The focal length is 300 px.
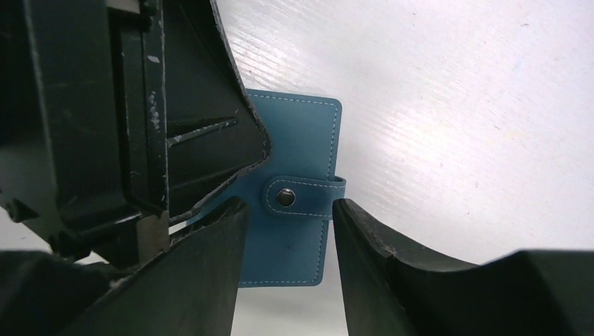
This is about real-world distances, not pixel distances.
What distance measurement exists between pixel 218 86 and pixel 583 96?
0.768 feet

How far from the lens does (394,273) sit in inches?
2.49

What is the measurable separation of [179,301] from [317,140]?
0.105 meters

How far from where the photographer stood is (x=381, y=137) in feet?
0.579

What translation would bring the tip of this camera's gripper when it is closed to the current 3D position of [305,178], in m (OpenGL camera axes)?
(0.008, 0.012, -0.005)

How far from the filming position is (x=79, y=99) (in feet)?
0.157

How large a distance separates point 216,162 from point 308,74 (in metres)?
0.077

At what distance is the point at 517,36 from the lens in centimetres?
17.9

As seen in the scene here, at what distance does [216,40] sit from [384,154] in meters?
0.120

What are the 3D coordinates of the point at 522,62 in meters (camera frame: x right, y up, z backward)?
(0.140, 0.064, -0.183)

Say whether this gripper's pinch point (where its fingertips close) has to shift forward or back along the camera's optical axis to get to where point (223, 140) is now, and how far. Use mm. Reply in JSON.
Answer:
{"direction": "back", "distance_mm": 35}

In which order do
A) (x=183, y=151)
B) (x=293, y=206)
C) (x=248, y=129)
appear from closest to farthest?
(x=183, y=151), (x=248, y=129), (x=293, y=206)

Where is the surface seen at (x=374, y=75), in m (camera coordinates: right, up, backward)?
(0.045, 0.051, -0.168)

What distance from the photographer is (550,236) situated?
214 mm

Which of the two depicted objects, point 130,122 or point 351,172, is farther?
point 351,172

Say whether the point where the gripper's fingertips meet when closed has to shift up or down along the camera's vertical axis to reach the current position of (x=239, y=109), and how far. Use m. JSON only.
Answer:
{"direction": "up", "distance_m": 0.041}

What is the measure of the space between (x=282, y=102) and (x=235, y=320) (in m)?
0.133

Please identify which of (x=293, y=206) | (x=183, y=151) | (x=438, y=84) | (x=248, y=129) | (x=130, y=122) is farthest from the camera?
(x=438, y=84)

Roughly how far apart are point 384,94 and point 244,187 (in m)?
0.095

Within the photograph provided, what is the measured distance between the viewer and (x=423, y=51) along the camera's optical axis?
0.561 ft

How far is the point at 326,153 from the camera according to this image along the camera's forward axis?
15.6cm

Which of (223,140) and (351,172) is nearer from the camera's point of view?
(223,140)

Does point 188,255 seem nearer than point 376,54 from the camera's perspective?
Yes

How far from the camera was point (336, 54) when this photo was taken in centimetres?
16.3

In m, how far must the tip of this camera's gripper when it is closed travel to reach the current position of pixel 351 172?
0.048

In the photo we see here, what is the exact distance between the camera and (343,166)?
0.176 metres

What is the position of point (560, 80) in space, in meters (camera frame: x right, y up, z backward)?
(0.169, 0.055, -0.190)
